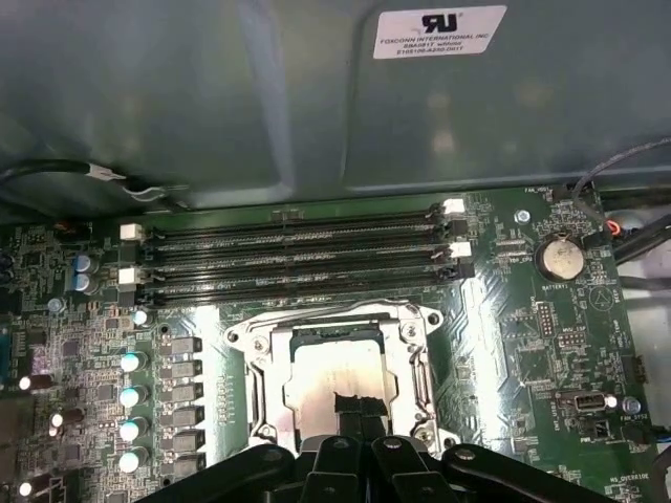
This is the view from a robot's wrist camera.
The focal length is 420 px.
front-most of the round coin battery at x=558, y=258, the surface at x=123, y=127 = surface at x=123, y=127
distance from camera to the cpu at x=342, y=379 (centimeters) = 18.5
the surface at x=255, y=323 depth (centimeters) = 19.3
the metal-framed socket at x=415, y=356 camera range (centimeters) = 19.0
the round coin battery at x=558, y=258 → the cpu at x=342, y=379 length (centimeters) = 12.0
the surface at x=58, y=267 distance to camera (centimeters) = 20.0
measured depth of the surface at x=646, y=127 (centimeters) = 16.5
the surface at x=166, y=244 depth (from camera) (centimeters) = 19.9
